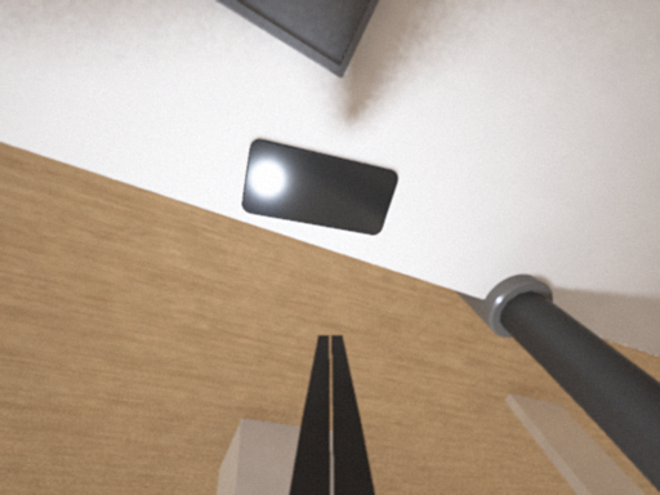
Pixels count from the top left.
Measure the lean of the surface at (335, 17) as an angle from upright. around 90 deg
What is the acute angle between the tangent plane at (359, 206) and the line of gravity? around 90 deg
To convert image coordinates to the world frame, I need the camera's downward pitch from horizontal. around 64 deg
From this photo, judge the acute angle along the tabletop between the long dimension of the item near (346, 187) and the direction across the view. around 14 deg
